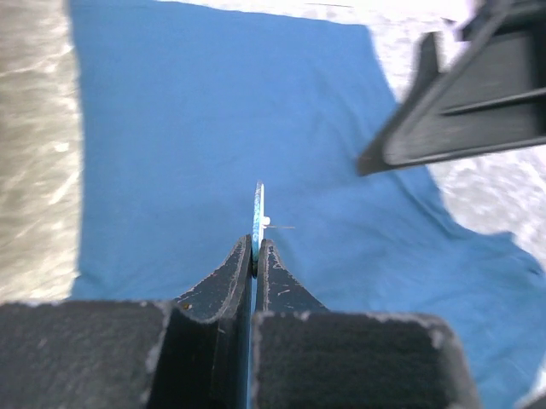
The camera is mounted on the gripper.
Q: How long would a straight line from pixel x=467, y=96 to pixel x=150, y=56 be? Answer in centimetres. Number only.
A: 42.4
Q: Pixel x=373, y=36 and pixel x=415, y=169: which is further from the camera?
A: pixel x=373, y=36
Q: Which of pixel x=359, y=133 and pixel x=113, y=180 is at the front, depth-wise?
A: pixel x=113, y=180
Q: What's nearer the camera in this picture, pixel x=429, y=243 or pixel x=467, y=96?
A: pixel x=467, y=96
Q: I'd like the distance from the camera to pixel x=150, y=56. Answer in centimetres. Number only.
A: 45.7
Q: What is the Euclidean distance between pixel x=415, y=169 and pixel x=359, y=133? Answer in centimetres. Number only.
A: 10.3
